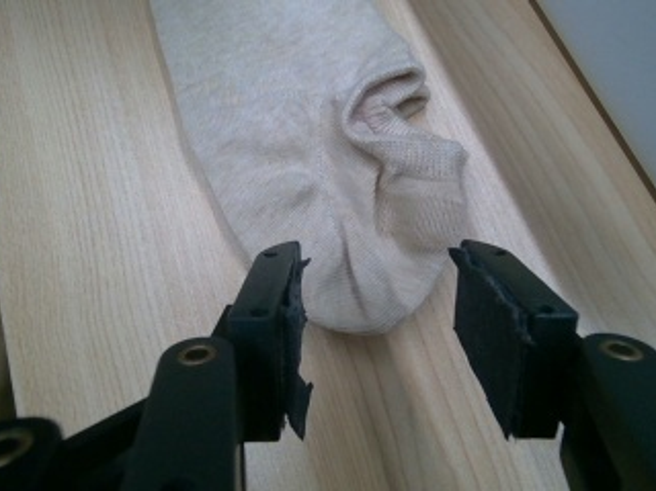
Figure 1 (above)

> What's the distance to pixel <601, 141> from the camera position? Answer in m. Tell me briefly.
The camera is 0.157 m from pixel <601, 141>.
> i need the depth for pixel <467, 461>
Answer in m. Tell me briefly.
Its depth is about 0.131 m.
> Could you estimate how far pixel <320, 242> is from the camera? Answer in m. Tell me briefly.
Pixel <320, 242> sits about 0.148 m away.
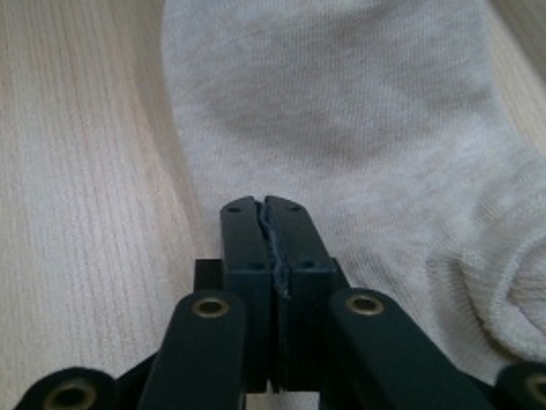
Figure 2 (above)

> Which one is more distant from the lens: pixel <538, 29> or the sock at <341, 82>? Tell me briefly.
That would be pixel <538, 29>.
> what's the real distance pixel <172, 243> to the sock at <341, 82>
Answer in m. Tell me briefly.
Best guess: 0.064 m.
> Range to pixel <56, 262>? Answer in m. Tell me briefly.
About 0.112 m.
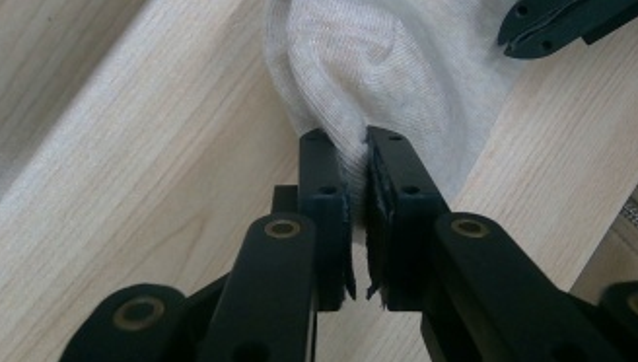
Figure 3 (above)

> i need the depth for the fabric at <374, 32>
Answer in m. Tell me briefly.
0.115 m.
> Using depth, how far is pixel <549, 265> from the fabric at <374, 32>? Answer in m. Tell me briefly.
My estimate is 0.109 m.
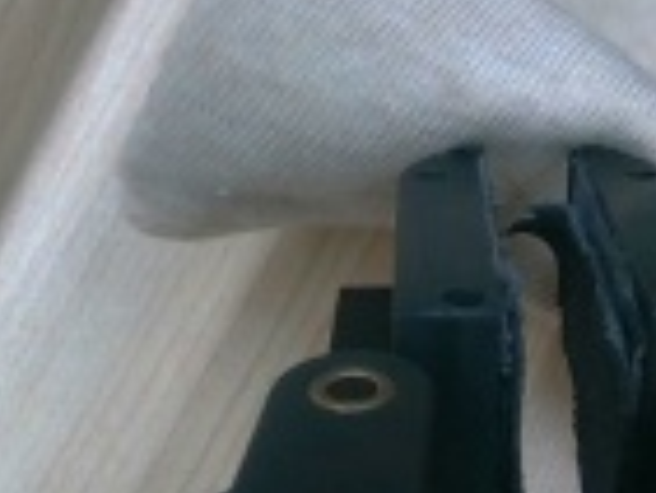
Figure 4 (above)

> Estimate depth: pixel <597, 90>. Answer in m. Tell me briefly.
0.091 m, roughly.
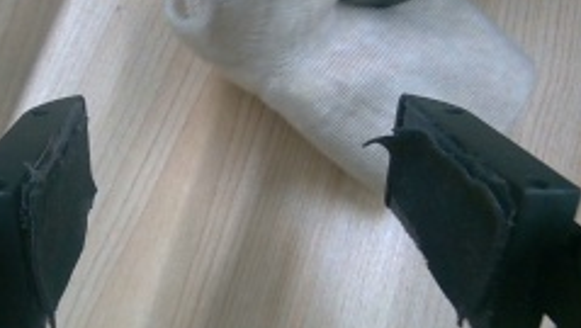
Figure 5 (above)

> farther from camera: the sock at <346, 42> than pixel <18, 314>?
Yes.
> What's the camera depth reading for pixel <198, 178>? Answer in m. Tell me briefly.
Estimated at 0.144 m.
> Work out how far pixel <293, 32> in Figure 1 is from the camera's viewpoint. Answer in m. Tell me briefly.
Approximately 0.176 m.
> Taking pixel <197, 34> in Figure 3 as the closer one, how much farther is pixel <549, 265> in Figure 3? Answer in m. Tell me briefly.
Pixel <549, 265> in Figure 3 sits 0.029 m further back.
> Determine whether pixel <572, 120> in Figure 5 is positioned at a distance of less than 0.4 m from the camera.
Yes.
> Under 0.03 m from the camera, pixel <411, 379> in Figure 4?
No.
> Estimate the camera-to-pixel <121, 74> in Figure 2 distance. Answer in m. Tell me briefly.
About 0.133 m from the camera.
